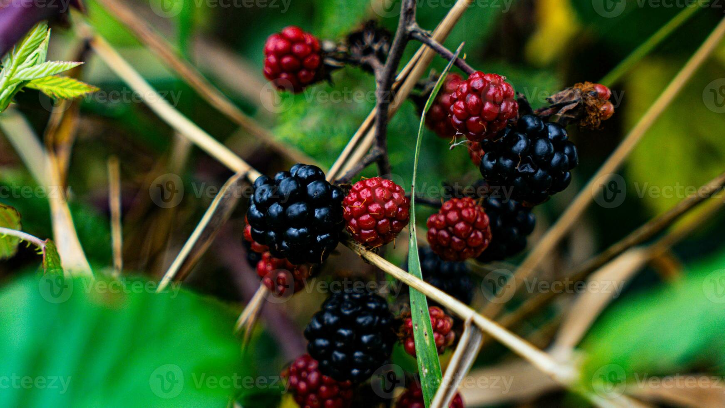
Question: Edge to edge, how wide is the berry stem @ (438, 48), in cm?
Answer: 0.2 cm.

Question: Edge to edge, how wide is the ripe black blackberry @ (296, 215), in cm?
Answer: 1.9 cm.

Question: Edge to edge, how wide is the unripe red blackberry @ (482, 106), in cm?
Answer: 1.3 cm.

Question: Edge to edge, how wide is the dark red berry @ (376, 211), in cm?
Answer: 1.3 cm.

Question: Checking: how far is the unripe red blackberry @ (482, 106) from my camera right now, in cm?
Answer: 11.6 cm.

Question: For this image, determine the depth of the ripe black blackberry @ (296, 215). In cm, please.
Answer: 11.9 cm.

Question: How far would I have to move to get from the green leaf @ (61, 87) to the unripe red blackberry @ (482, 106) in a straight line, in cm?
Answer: 8.7 cm.

